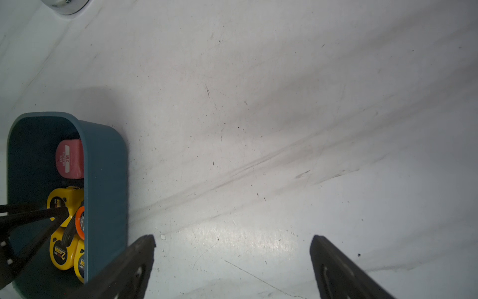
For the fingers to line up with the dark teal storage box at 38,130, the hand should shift 29.2 cm to the left.
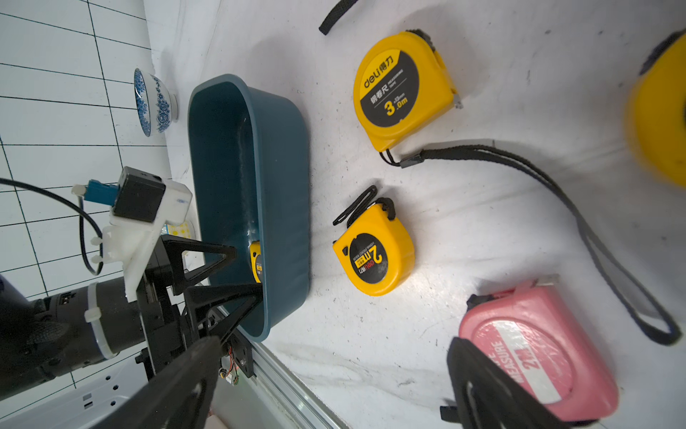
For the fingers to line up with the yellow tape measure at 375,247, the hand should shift 2.9 cm to the right.
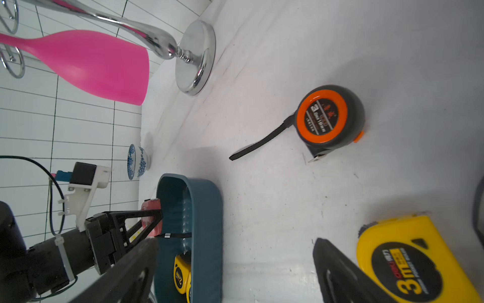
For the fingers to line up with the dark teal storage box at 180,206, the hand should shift 12.7 cm to the left.
